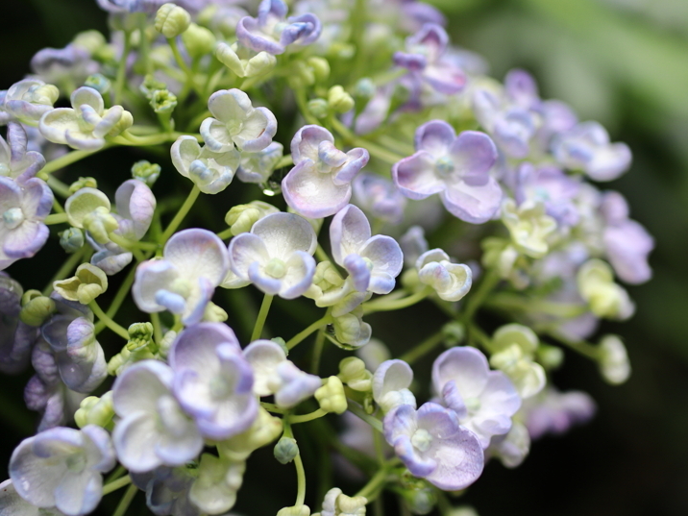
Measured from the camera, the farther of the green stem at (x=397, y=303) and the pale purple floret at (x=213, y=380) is the green stem.
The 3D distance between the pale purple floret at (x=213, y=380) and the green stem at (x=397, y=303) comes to 4.8 cm.
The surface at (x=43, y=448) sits 16.3 cm from the camera.
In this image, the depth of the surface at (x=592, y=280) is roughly 23.3 cm.
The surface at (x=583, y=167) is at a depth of 24.1 cm.
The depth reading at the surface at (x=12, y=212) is 17.3 cm.
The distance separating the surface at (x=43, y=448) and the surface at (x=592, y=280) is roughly 13.5 cm.
